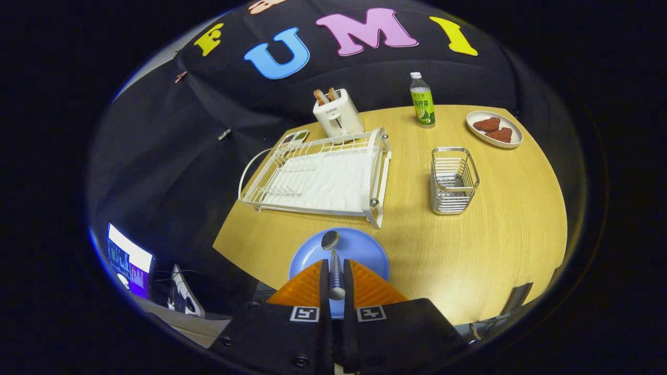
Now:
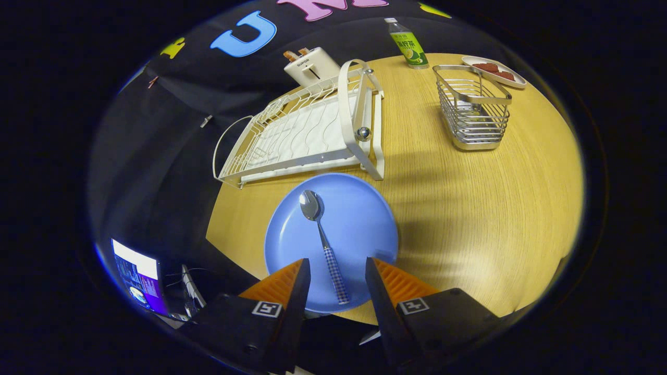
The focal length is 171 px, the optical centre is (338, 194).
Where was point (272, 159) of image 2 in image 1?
[296, 198]
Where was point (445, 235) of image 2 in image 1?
[414, 270]
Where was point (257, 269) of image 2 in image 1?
[273, 281]
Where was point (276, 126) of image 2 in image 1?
[297, 162]
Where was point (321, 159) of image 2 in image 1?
[339, 212]
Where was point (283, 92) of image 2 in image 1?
[302, 122]
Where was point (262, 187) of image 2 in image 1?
[281, 216]
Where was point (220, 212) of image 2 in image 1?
[233, 227]
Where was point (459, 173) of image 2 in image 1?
[431, 230]
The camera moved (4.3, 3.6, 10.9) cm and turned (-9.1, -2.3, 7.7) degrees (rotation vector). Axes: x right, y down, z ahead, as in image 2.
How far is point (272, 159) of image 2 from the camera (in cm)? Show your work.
Match in image 1: (296, 198)
Lens distortion: too large to triangulate
Depth ≈ 39.6 cm
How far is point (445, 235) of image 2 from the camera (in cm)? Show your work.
Match in image 1: (414, 270)
Lens distortion: too large to triangulate
Depth ≈ 15.1 cm
